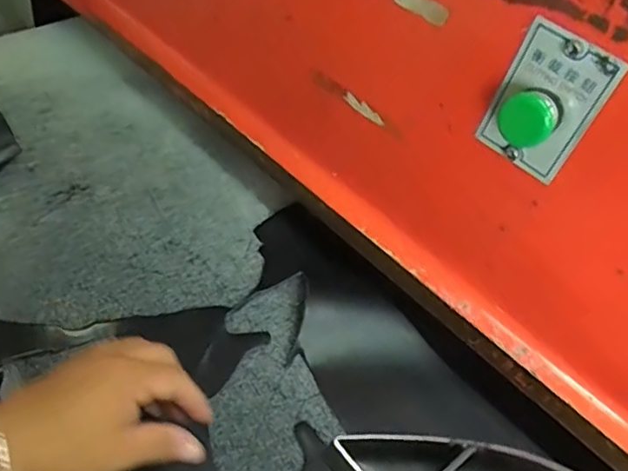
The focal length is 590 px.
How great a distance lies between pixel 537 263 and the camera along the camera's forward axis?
1.474ft

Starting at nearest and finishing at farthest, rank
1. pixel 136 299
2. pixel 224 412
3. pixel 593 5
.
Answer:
pixel 593 5 → pixel 224 412 → pixel 136 299

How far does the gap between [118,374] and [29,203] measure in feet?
0.899

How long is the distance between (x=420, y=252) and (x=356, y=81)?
5.96 inches

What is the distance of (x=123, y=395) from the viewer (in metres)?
0.341

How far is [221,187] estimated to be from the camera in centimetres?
61.5

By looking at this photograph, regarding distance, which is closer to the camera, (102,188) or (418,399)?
(418,399)

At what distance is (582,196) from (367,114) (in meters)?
0.176

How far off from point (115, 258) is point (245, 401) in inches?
7.07

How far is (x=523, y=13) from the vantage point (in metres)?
0.371

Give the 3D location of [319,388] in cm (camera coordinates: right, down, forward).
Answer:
(0.4, 12.7, 49.0)

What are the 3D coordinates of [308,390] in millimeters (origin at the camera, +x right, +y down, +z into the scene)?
(-5, 128, 485)

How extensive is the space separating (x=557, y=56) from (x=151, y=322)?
357 millimetres

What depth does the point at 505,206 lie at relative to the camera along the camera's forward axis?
1.455 ft

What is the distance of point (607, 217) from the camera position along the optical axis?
401 mm

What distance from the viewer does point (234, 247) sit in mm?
569

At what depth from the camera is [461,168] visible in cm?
45.3

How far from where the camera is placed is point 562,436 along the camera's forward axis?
0.467 meters

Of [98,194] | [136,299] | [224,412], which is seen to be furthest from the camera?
[98,194]

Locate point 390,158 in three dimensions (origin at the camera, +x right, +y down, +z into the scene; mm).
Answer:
(62, -63, 496)

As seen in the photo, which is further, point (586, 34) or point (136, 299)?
point (136, 299)

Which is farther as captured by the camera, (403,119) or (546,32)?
(403,119)

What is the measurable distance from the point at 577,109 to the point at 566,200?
63 mm
